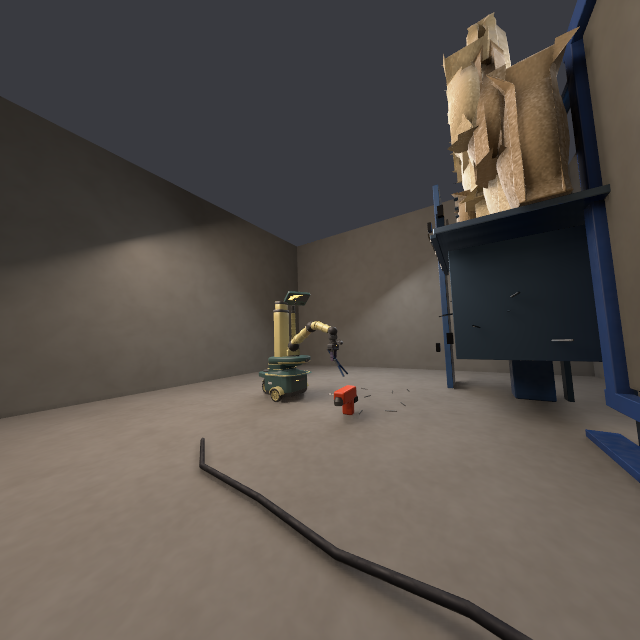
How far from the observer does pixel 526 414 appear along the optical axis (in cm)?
166.6

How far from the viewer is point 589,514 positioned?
747mm

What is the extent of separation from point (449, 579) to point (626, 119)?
1883 millimetres

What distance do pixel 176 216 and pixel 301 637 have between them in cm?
406.5

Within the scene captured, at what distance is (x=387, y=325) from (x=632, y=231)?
11.096ft

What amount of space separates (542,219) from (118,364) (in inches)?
158.51

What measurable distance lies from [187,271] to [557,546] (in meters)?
4.00

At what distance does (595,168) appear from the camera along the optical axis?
4.076ft

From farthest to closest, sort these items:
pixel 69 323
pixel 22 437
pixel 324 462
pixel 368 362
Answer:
1. pixel 368 362
2. pixel 69 323
3. pixel 22 437
4. pixel 324 462

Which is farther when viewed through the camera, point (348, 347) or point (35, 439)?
point (348, 347)

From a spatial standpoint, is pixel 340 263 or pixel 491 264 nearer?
pixel 491 264

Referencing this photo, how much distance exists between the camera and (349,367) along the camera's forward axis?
4.57 m

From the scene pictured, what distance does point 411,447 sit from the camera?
48.43 inches

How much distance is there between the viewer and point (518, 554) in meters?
0.62

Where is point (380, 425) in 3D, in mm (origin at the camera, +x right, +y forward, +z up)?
(405, 1547, -706)

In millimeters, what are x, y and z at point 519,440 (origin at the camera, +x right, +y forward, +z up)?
(1096, 1270, -662)

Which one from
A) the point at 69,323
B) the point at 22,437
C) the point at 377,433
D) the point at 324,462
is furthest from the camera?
the point at 69,323

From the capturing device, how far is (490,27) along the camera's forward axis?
5.255 ft

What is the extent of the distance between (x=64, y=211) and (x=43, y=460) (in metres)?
2.46

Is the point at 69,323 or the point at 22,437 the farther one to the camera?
the point at 69,323

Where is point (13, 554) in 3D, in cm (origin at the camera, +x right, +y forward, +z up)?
(-88.6, 66.8, -67.8)

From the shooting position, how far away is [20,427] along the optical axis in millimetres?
1730

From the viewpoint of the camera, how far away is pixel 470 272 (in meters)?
1.67
